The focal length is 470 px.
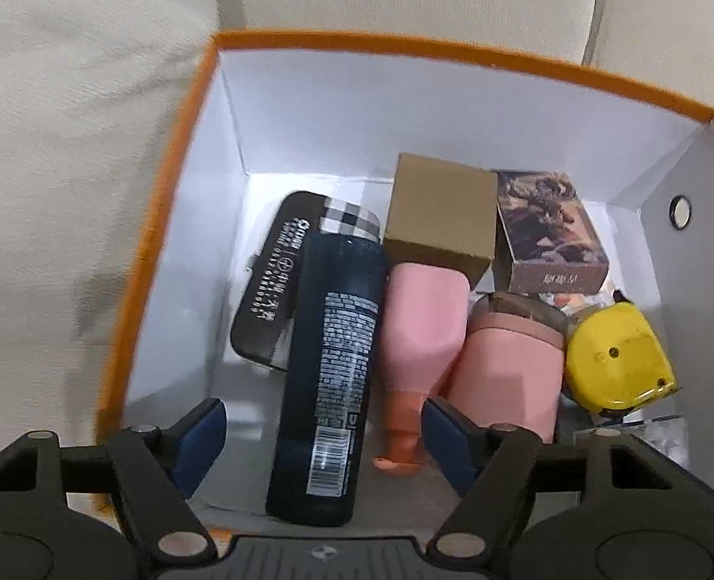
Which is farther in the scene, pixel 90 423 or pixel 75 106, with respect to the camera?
pixel 90 423

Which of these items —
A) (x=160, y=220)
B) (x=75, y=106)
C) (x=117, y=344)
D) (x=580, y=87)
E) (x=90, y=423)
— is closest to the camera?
(x=117, y=344)

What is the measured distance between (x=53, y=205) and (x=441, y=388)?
215mm

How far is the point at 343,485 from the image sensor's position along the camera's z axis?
0.19 metres

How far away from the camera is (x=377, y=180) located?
294mm

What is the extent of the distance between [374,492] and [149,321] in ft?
0.47

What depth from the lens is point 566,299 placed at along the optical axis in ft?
0.78

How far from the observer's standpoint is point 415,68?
0.21 metres

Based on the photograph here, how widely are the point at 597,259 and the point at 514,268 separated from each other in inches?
1.90

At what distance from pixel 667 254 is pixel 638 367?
11.8 centimetres

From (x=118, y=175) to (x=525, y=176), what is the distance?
9.17 inches

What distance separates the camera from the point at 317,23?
0.32 meters

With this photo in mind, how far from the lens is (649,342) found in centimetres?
19.8

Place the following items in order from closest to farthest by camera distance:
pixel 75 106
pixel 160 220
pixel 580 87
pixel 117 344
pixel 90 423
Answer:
pixel 117 344, pixel 160 220, pixel 75 106, pixel 580 87, pixel 90 423

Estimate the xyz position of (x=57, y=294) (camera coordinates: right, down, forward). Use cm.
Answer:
(-16.5, 0.2, 22.2)

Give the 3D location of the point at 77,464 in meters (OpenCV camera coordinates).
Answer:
(-0.058, 0.037, 0.081)

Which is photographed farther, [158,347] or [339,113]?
[339,113]

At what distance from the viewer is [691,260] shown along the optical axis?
241 millimetres

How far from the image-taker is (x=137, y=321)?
154 mm

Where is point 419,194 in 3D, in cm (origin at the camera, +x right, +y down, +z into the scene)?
(3.4, -5.1, 24.6)

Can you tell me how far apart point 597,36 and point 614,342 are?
305 mm

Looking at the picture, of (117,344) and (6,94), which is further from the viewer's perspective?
(6,94)

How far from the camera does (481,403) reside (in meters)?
0.21
